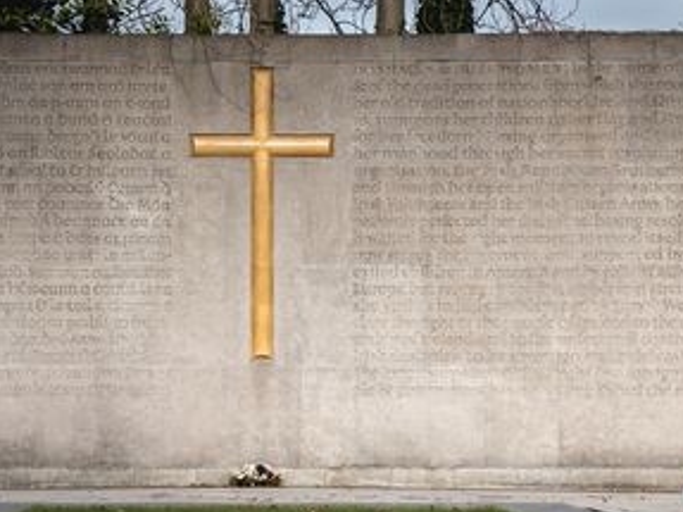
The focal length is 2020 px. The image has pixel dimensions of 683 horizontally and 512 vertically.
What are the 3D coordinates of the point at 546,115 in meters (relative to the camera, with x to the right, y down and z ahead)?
(1.79, -1.23, 17.81)

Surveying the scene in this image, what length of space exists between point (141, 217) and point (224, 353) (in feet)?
4.57

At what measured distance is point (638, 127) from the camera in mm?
17786

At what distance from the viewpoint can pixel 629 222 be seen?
58.2ft

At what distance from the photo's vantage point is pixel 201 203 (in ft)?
58.1

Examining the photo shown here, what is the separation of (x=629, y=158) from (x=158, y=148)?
4.12m

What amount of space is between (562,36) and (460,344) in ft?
9.36

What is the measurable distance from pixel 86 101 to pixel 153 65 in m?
0.67

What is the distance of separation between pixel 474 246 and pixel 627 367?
1688 mm

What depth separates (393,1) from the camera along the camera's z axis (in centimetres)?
2408

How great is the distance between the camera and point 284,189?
17.8m

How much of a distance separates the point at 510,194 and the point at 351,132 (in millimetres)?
1498

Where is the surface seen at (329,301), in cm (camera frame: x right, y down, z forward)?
(-10, 40, 1769)

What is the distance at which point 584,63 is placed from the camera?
704 inches

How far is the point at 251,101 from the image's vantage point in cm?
1782

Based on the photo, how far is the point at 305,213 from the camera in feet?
58.3

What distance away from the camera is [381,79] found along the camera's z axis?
58.5ft

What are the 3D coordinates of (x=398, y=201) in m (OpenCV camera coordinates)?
(0.50, -0.48, 17.76)
